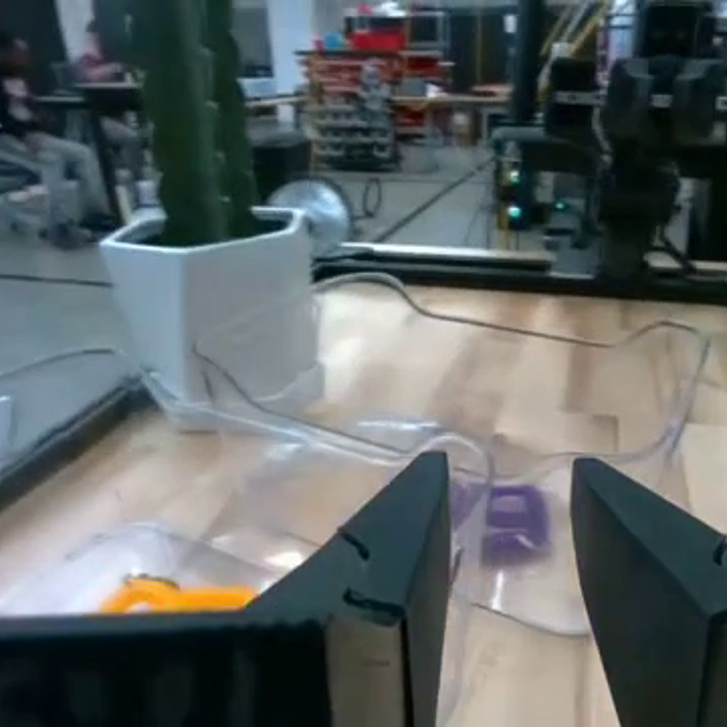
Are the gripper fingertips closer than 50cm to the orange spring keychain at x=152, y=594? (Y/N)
Y
